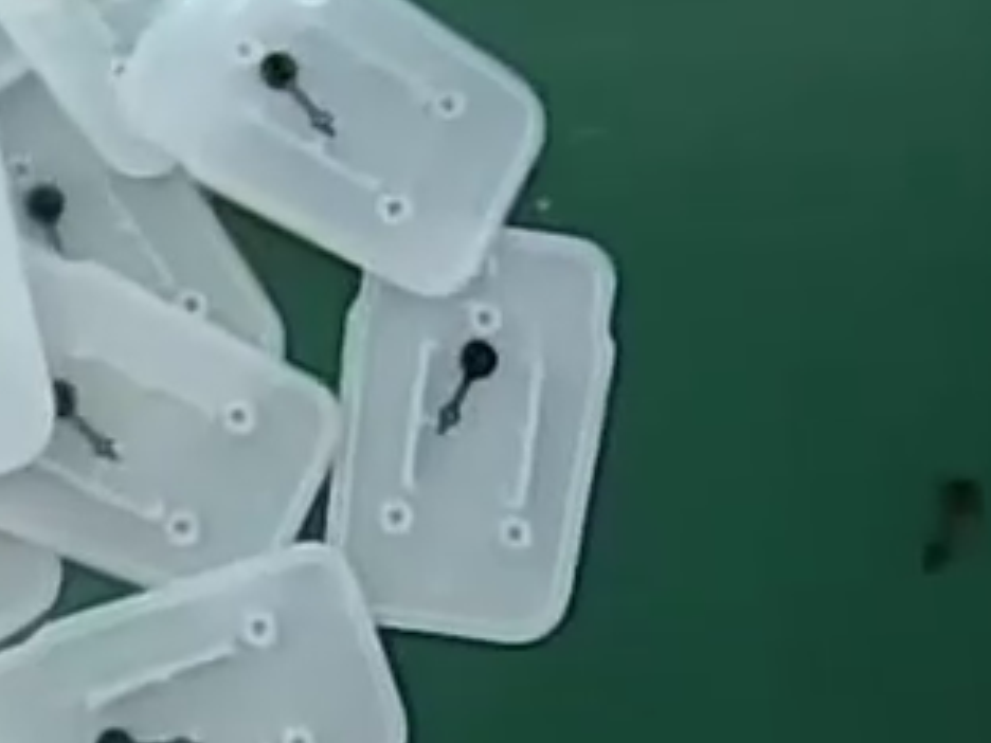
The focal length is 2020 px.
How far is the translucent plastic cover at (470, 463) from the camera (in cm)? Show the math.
Edge pixels: (506, 229), (449, 638)
True size: about 7.2 cm
Size in pixels = sqrt((506 - 449)^2 + (638 - 229)^2) = 413 px
Distance from the camera = focal length * true size / size in pixels = 2020 * 7.2 / 413 = 35.2 cm
